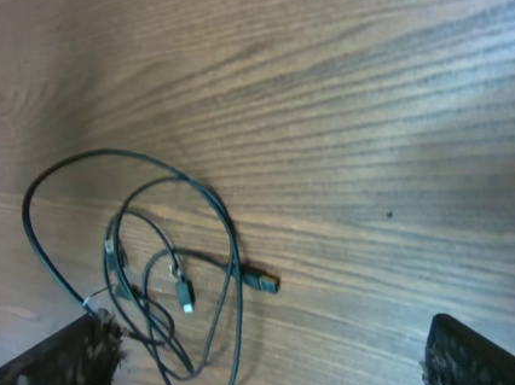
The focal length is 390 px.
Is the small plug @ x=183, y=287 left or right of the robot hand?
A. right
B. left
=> B
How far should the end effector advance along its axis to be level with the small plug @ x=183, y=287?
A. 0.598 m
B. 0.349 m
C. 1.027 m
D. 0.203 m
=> D
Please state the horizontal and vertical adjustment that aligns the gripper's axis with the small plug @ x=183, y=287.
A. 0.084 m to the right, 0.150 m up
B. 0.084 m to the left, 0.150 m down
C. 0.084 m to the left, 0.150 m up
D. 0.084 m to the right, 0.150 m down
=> B
